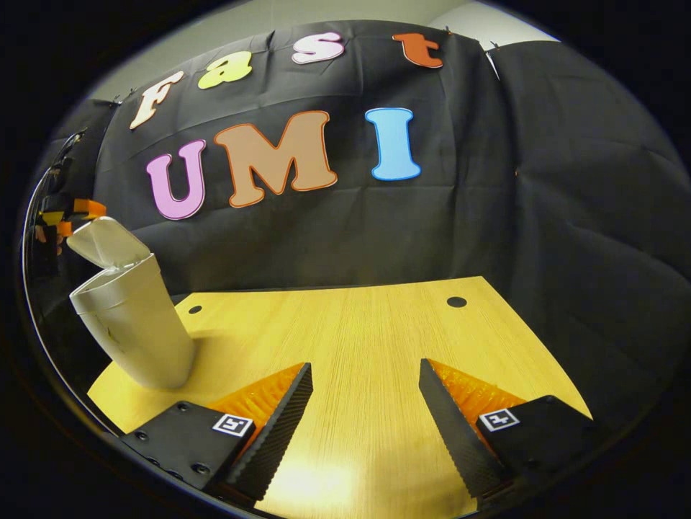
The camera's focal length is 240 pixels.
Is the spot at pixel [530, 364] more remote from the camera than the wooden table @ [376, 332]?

no

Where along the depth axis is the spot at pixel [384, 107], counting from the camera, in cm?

56.7 centimeters

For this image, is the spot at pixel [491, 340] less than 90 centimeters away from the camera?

yes

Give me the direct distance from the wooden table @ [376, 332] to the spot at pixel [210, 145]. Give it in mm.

819 millimeters

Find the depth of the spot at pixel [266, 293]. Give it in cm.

76.6 centimeters

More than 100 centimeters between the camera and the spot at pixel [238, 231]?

no

